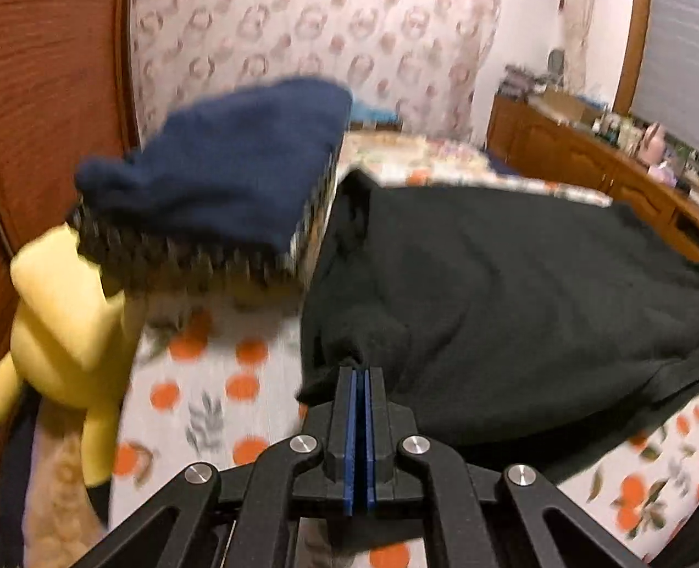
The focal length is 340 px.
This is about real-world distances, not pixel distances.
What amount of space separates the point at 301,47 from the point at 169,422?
7.019ft

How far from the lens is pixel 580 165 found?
1.368 meters

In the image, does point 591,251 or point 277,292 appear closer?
point 277,292

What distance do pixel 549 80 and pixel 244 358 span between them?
2.335 metres

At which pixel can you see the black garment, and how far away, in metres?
[507,301], 0.208 metres

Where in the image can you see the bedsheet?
(216, 400)

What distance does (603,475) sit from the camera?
13.7 centimetres

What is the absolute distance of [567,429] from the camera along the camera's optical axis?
0.503 ft

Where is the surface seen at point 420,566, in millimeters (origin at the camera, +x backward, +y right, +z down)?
(-110, 30, 124)

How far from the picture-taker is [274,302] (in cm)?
22.6

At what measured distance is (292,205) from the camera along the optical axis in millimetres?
197

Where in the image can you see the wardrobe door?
(40, 92)

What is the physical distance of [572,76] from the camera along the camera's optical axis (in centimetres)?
155.2

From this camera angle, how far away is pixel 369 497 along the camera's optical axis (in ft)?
0.204

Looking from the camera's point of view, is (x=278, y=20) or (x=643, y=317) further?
(x=278, y=20)

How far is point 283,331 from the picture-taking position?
212 millimetres

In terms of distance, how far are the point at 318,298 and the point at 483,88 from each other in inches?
94.13

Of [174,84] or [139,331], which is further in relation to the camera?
[174,84]

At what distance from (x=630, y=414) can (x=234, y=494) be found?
0.768 feet

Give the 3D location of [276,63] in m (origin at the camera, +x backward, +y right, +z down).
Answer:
(-1.719, -0.447, -1.331)
